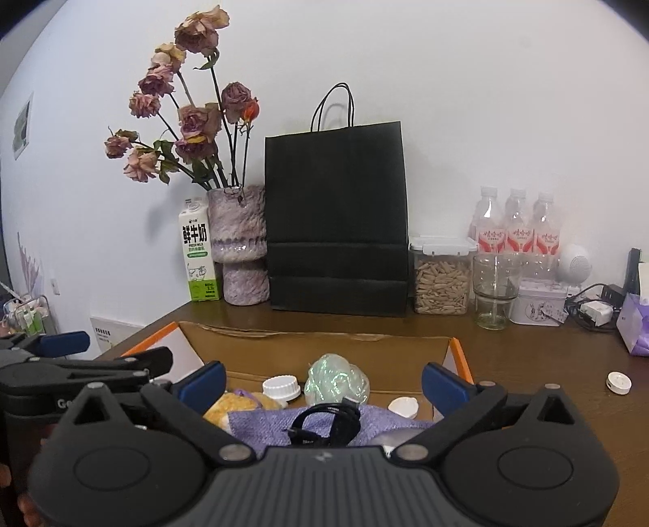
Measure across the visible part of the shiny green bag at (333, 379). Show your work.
Actual span ≈ 5.5 cm
Edges: (307, 380), (367, 378)
Apparent span = sqrt((367 - 307)^2 + (380 - 378)^2) = 60 px
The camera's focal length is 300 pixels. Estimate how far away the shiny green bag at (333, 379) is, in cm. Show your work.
Distance from the camera = focal length * actual span / apparent span = 300 * 5.5 / 60 = 27.5 cm
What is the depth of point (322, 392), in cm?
25.0
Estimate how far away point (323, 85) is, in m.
0.520
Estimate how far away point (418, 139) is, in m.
0.510
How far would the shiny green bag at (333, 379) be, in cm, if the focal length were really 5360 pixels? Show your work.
Distance from the camera = focal length * actual span / apparent span = 5360 * 5.5 / 60 = 491.3 cm
